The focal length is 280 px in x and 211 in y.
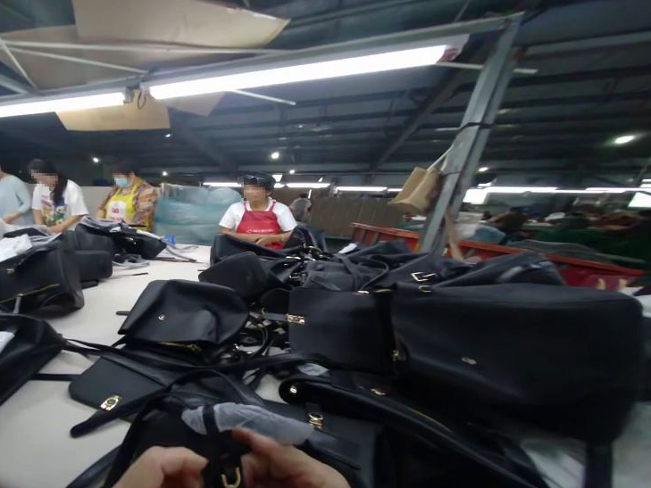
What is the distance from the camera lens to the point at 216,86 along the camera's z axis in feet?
4.111

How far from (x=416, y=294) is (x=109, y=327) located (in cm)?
66.5

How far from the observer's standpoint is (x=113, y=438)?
0.920ft

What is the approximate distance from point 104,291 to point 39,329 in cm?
47.7

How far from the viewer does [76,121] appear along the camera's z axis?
128.8 cm

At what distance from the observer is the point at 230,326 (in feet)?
1.992

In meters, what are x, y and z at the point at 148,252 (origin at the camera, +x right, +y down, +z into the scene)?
(-0.831, 0.046, 1.209)

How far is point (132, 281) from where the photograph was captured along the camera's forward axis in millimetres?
890

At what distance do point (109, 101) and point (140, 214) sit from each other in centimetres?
84.9

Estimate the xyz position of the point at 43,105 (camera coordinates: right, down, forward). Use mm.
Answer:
(-1489, -1086, 1168)

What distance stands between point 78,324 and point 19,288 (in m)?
0.210

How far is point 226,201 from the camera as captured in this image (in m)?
2.967

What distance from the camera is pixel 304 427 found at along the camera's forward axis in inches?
9.34

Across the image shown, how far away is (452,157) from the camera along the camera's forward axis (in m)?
1.431

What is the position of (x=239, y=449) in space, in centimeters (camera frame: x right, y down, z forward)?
(-6.4, 23.4, 22.1)

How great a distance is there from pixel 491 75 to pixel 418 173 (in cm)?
40.8

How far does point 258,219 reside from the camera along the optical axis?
184.1 cm
